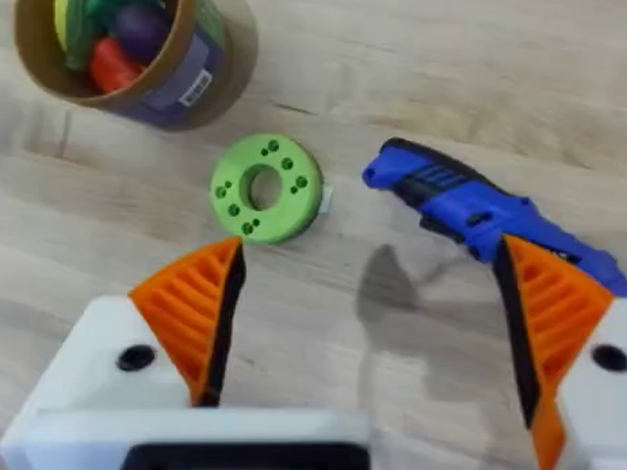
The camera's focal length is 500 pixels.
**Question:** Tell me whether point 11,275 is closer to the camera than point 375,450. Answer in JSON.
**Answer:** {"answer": false}

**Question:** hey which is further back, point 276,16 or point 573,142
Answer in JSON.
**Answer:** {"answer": "point 276,16"}

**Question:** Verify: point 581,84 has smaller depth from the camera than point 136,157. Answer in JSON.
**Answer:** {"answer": true}

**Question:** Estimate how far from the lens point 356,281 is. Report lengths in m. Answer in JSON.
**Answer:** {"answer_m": 0.391}

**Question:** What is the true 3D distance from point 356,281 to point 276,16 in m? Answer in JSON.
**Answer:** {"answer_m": 0.236}

